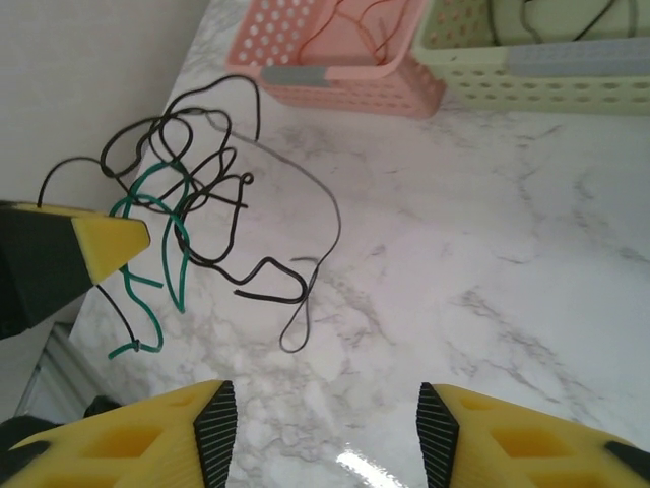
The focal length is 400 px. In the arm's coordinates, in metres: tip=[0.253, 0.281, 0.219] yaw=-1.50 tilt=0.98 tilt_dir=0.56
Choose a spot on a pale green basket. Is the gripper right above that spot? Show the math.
Pale green basket: at (463, 29)
Where the gripper would land: (514, 401)
Error right in the image ~ 0.015 m (measured in the arm's xy plane; from this camera angle, the point appears left of the landing spot)
Error up in the image ~ 0.262 m
Image right, in the arm's axes = (cos(yaw), sin(yaw)) = (cos(-1.50), sin(-1.50)) = (0.071, -0.997)
Image up, in the arm's axes = (-sin(yaw), cos(yaw)) = (0.997, 0.071)
Move = error right * image right + error up * image up = 0.015 * (0.071, -0.997) + 0.262 * (0.997, 0.071) = (0.262, 0.004) m
New position = tip + move = (0.253, 0.281) + (0.262, 0.004) = (0.515, 0.285) m
Length of the move = sqrt(0.262**2 + 0.004**2) = 0.262 m
Lined up (within 0.02 m)? 0.262 >= 0.02, so no
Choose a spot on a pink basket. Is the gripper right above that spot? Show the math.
Pink basket: at (337, 73)
Where the gripper would land: (514, 401)
Error right in the image ~ -0.071 m
Error up in the image ~ 0.232 m
Image right, in the arm's axes = (cos(yaw), sin(yaw)) = (cos(-1.50), sin(-1.50)) = (0.071, -0.997)
Image up, in the arm's axes = (-sin(yaw), cos(yaw)) = (0.997, 0.071)
Move = error right * image right + error up * image up = -0.071 * (0.071, -0.997) + 0.232 * (0.997, 0.071) = (0.226, 0.087) m
New position = tip + move = (0.253, 0.281) + (0.226, 0.087) = (0.479, 0.368) m
Length of the move = sqrt(0.226**2 + 0.087**2) = 0.242 m
Lined up (within 0.02 m)? 0.242 >= 0.02, so no
